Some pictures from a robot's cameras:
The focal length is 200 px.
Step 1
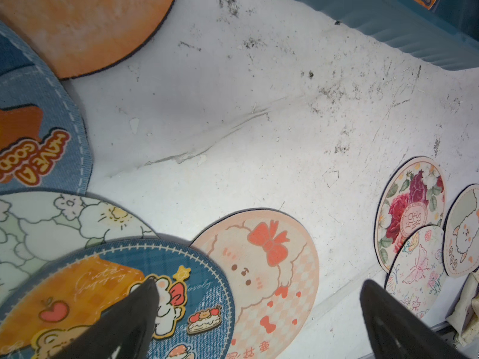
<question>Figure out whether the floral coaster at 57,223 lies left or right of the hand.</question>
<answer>left</answer>
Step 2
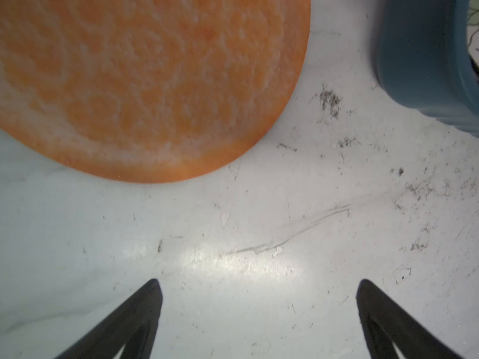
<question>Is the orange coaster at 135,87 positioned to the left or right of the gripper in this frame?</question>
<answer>left</answer>
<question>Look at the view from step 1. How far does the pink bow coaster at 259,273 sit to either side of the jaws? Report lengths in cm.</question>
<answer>left 0.5 centimetres</answer>
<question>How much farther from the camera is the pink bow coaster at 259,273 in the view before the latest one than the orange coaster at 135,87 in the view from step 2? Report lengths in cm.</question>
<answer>9.5 centimetres</answer>
